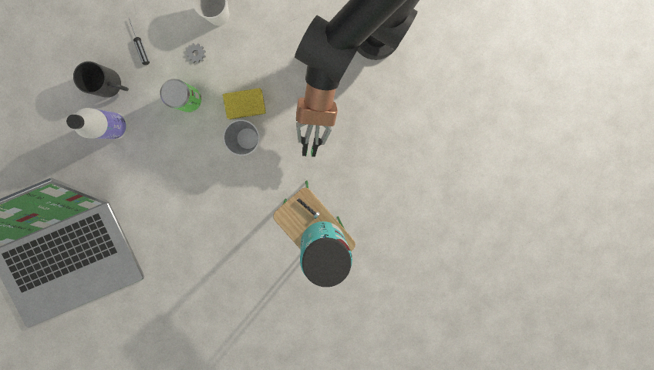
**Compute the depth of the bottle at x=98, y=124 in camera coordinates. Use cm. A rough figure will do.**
95 cm.

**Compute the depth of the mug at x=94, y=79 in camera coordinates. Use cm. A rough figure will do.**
108 cm.

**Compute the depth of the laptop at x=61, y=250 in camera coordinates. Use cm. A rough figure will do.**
110 cm.

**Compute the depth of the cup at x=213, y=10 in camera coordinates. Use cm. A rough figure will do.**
108 cm.

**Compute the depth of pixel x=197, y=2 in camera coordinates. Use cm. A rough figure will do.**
100 cm.

